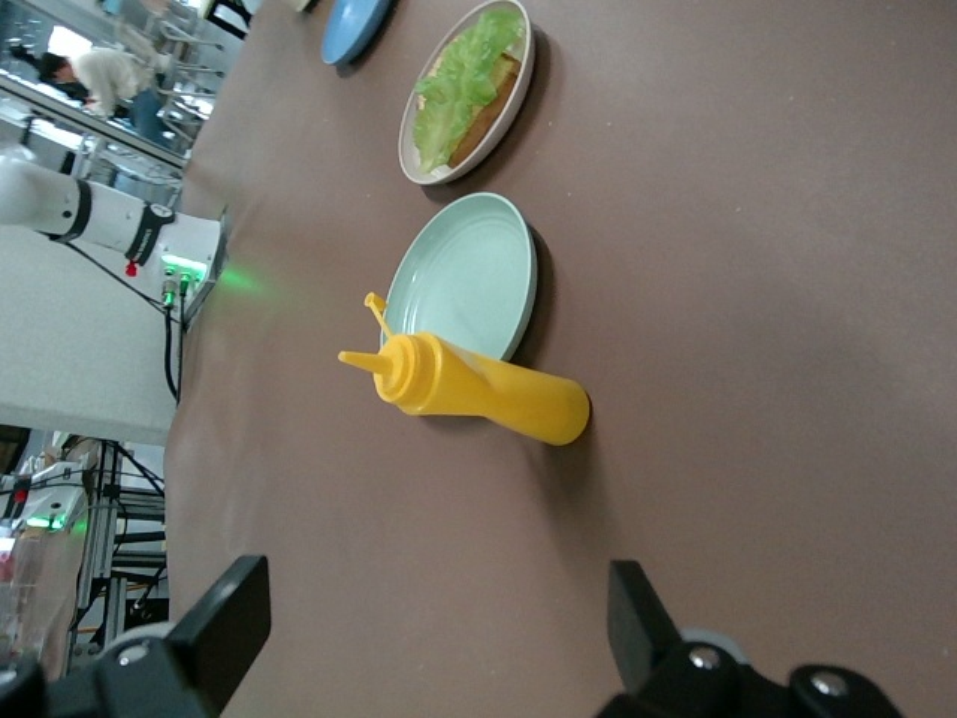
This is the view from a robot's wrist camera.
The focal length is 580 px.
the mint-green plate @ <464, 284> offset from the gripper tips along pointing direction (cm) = 38
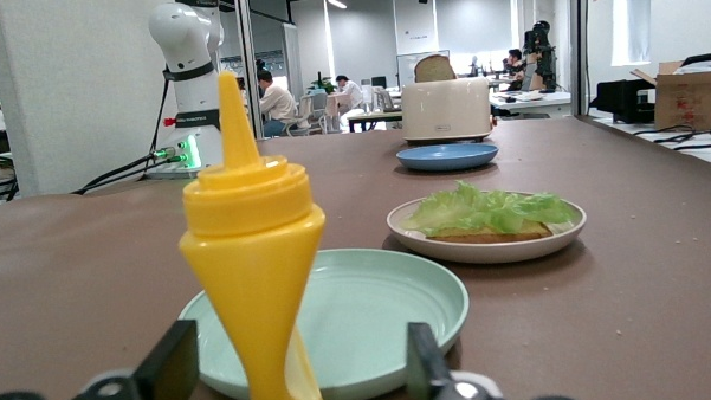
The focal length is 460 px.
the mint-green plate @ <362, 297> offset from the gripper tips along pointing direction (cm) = 19
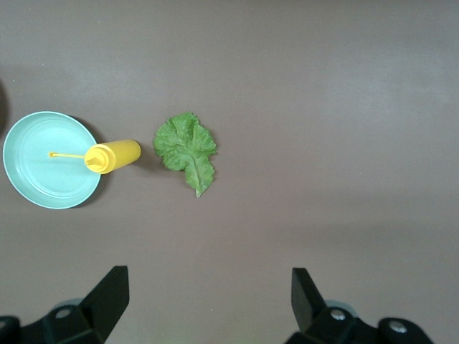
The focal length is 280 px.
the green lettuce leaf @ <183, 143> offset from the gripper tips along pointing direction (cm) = 40
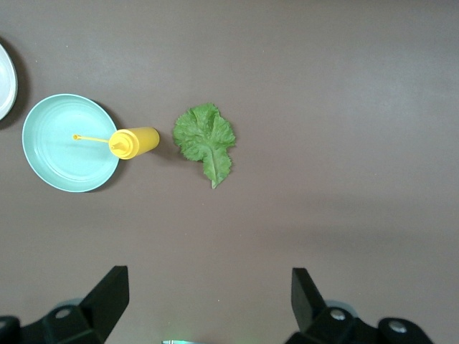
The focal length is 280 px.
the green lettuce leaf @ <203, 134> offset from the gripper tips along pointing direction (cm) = 41
